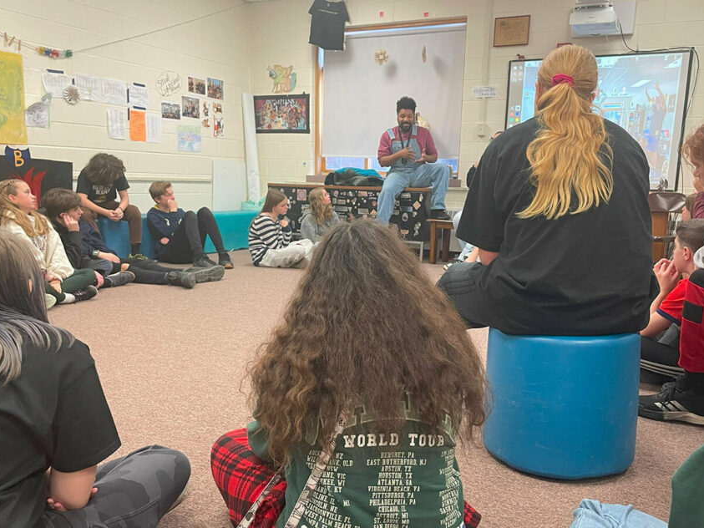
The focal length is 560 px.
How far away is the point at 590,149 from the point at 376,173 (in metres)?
4.76

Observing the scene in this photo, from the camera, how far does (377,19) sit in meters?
6.28

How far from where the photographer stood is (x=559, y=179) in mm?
1503

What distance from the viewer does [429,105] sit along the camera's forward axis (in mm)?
6168

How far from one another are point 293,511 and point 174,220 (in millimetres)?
4488

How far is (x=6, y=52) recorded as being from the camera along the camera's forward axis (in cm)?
433

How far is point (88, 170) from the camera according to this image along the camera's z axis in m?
4.64

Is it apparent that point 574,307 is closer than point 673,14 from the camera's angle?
Yes

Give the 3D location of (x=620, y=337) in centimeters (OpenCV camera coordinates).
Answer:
(73, 20, 153)

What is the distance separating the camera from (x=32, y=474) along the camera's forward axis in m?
0.94

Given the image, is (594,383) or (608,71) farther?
(608,71)

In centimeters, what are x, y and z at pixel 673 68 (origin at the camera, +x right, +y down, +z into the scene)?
(294, -179, 512)

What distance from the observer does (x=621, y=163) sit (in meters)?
1.54

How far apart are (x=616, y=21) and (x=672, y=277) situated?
3759 mm

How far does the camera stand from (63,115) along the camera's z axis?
479 centimetres

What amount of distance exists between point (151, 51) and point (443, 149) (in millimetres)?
3147

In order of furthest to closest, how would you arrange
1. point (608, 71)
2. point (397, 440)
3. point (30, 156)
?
point (608, 71) > point (30, 156) > point (397, 440)

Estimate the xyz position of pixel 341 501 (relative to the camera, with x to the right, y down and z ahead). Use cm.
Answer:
(-2, 37, 87)

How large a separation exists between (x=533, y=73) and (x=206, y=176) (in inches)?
144

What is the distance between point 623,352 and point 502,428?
40cm

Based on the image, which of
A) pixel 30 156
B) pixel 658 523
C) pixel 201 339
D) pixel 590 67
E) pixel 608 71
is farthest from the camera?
pixel 608 71

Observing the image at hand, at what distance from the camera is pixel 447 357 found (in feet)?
2.91
